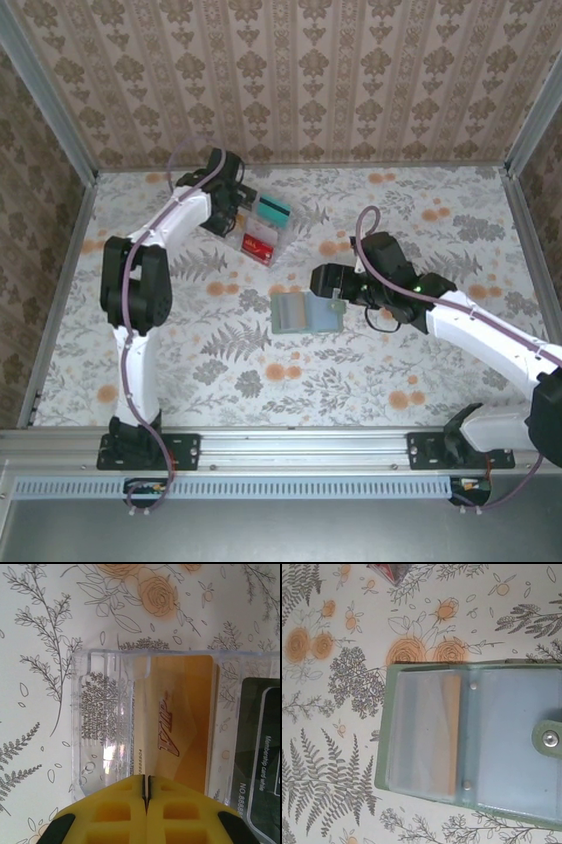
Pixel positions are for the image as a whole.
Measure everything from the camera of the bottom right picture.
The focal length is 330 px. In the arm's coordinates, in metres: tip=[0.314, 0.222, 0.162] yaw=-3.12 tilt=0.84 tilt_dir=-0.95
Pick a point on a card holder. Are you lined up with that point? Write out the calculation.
Card holder: pixel (512, 743)
Going straight down, the gripper lands at: (540, 769)
Offset right in the picture ≈ -0.017 m
Offset up in the picture ≈ 0.017 m
Picture right, in the arm's axes = (cos(yaw), sin(yaw)) = (cos(-3.12), sin(-3.12)) = (-1.000, -0.022)
Picture up, in the arm's axes = (-sin(yaw), cos(yaw)) = (0.022, -1.000)
Move = offset right * picture right + offset up * picture up = -0.017 * (-1.000, -0.022) + 0.017 * (0.022, -1.000) = (0.017, -0.017) m
Target = tip + move = (0.314, 0.222) + (0.017, -0.017) = (0.331, 0.205) m
Length of the move = sqrt(0.017^2 + (-0.017)^2) = 0.024 m
Lined up (within 0.02 m)? 0.024 >= 0.02, so no
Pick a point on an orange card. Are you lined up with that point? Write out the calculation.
Orange card: pixel (446, 733)
Going straight down, the gripper lands at: (540, 769)
Offset right in the picture ≈ -0.062 m
Offset up in the picture ≈ 0.025 m
Picture right, in the arm's axes = (cos(yaw), sin(yaw)) = (cos(-3.12), sin(-3.12)) = (-1.000, -0.022)
Picture up, in the arm's axes = (-sin(yaw), cos(yaw)) = (0.022, -1.000)
Move = offset right * picture right + offset up * picture up = -0.062 * (-1.000, -0.022) + 0.025 * (0.022, -1.000) = (0.063, -0.024) m
Target = tip + move = (0.314, 0.222) + (0.063, -0.024) = (0.377, 0.198) m
Length of the move = sqrt(0.063^2 + (-0.024)^2) = 0.067 m
Lined up (within 0.02 m)? 0.067 >= 0.02, so no
